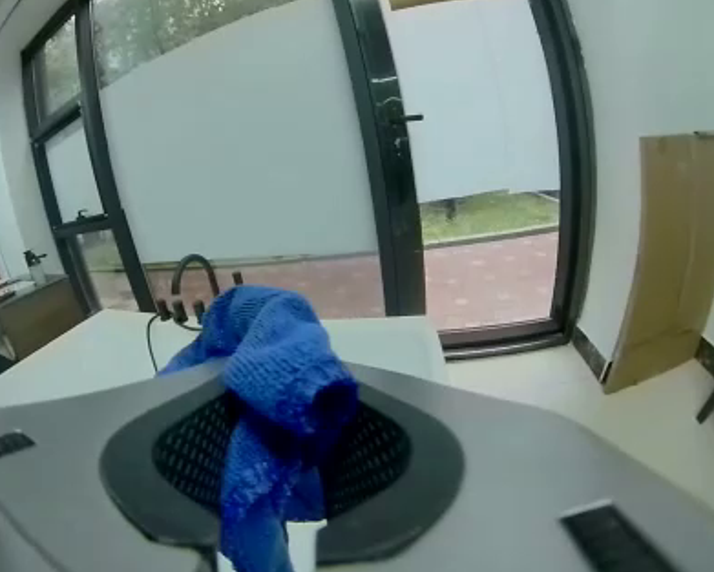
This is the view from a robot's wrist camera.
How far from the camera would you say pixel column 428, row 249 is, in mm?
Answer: 1268 mm
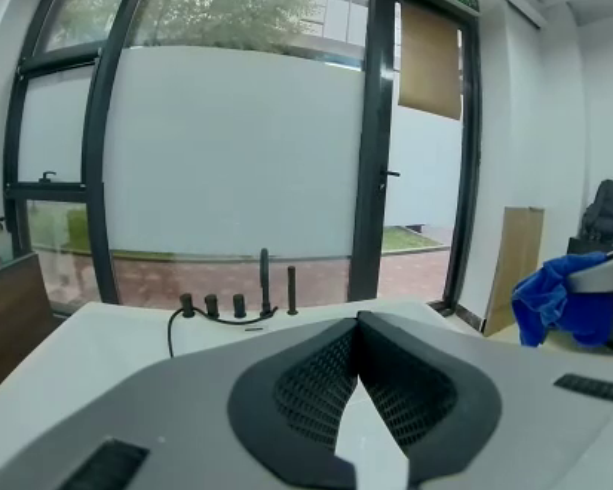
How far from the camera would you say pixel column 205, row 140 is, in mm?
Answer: 1101 mm
